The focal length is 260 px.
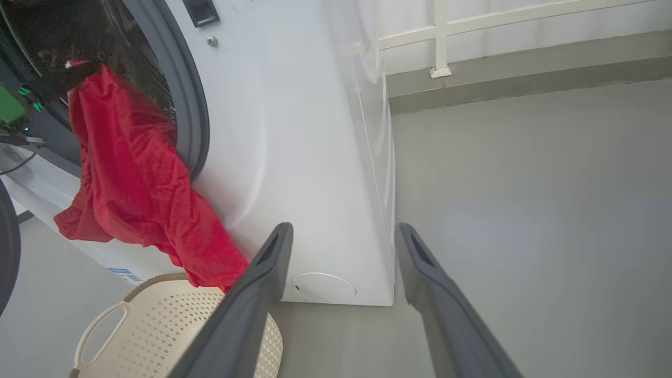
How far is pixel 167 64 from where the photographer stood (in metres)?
0.212

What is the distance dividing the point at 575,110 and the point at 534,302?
62.6 centimetres

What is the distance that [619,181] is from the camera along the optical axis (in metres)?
0.484

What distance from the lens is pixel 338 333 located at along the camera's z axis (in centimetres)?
41.6

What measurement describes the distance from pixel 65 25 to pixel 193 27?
45.1 cm

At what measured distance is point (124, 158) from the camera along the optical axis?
0.263m

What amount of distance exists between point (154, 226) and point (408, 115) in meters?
0.835

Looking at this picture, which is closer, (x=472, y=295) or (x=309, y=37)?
(x=309, y=37)

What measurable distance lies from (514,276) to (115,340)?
67.8cm

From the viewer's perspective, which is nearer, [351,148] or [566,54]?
[351,148]

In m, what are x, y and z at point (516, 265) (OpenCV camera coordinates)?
(0.307, 0.132, 0.428)

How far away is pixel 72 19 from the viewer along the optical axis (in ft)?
1.368

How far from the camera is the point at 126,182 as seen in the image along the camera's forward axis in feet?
0.865

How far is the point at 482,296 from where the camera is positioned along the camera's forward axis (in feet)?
1.320

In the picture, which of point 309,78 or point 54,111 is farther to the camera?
point 54,111

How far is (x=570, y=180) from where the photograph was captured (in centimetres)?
52.5

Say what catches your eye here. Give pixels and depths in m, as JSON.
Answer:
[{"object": "washing machine", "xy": [294, 132], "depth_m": 0.217}]

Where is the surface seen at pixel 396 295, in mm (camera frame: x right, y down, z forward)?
(102, 184, 435)
